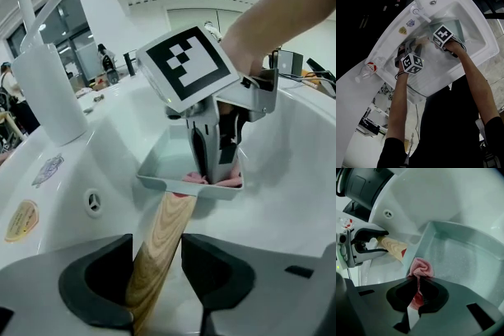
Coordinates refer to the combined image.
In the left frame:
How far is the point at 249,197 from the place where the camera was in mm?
188

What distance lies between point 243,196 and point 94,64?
5.880 meters

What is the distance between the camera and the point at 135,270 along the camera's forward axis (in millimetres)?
79

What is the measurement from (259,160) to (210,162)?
16.1 centimetres

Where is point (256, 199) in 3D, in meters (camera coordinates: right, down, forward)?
(0.152, 0.052, 0.185)

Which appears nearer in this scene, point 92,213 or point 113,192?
point 92,213

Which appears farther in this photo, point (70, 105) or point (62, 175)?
point (70, 105)

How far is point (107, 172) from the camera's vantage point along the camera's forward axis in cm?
13.4

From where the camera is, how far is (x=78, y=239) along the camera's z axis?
71 mm

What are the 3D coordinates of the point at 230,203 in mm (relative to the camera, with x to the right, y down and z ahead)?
(103, 58, 186)

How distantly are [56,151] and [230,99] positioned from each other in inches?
7.47

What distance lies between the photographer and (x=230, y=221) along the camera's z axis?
16.8 centimetres

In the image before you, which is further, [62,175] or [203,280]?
[62,175]

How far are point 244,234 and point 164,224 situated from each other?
0.422 feet

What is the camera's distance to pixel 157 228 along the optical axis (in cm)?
10.8

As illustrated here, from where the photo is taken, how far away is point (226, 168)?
14.4cm

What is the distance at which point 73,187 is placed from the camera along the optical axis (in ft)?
0.272

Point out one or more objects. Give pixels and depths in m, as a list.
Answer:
- pan (171, 160): 0.233 m
